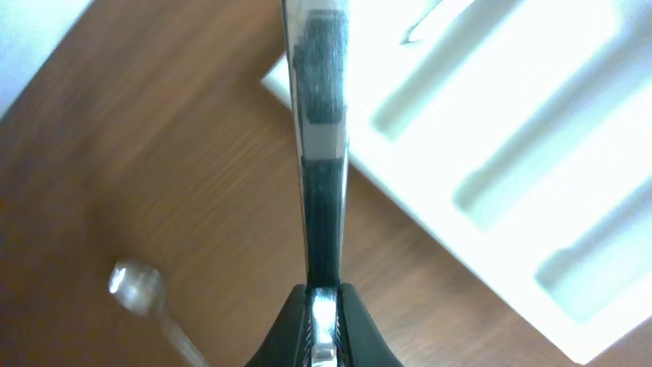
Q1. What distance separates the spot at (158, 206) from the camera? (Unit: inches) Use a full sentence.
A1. The distance from the camera to the spot at (158, 206) is 14.0 in.

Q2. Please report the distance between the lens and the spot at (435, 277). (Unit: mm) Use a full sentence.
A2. Seen from the camera, the spot at (435, 277) lies at a depth of 318 mm.

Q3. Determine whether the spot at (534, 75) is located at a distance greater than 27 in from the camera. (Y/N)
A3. N.

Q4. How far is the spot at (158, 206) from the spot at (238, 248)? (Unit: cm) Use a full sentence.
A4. Going straight from the spot at (158, 206) to the spot at (238, 248) covers 10.0 cm.

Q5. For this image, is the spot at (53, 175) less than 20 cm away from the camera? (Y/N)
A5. N.

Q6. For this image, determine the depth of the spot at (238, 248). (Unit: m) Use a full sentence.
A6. The z-distance from the camera to the spot at (238, 248) is 0.345 m.

